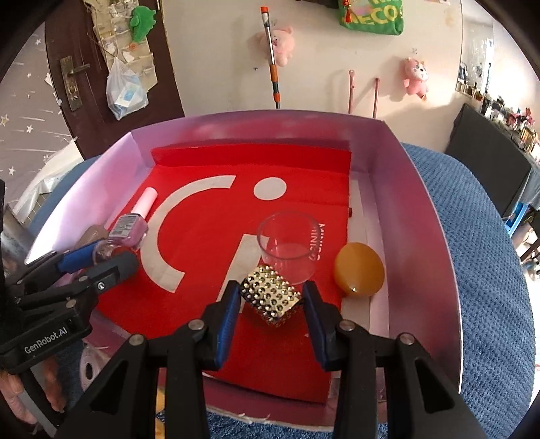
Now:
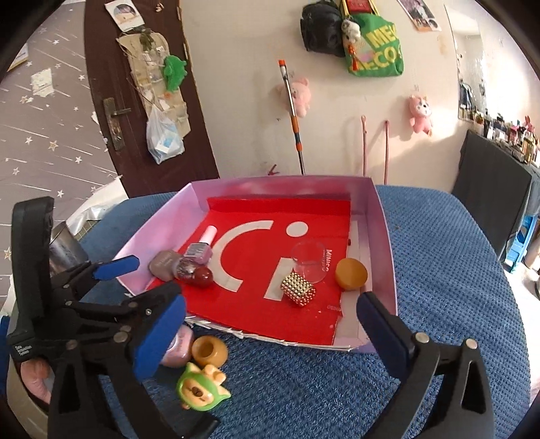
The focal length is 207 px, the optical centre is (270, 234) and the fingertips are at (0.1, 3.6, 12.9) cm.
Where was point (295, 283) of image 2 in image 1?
[266, 285]
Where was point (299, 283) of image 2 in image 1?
[273, 285]
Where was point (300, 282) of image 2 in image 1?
[274, 283]
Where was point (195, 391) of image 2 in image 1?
out of view
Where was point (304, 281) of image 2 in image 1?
[281, 280]
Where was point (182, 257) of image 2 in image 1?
[105, 238]
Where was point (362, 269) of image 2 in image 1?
[377, 264]
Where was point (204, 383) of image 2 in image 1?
out of view
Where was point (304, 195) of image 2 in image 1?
[283, 139]
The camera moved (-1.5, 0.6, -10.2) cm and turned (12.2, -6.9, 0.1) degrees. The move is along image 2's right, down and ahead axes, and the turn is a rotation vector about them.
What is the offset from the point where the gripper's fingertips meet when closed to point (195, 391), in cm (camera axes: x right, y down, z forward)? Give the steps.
Match in image 1: out of view, so can't triangulate
Depth ≈ 12.6 cm
Right of the camera ≈ -6.2 cm
Down from the camera ≈ 12.9 cm
Offset = (right, down, depth) - fingertips = (-6.2, 12.9, 12.6) - (0.1, 3.6, 12.9) = (-6.3, 9.3, -0.3) cm
Would the fingertips close on that exact spot? no
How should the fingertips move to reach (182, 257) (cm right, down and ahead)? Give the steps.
Match in image 1: (105, 238)
Lens distortion: too large to triangulate
Depth ≈ 28.0 cm
Right of the camera ≈ -12.8 cm
Down from the camera ≈ 3.3 cm
Offset = (right, down, depth) - fingertips = (-12.8, 3.3, 28.0) - (0.1, 3.6, 12.9) = (-12.9, -0.3, 15.1) cm
Would the fingertips close on that exact spot? no
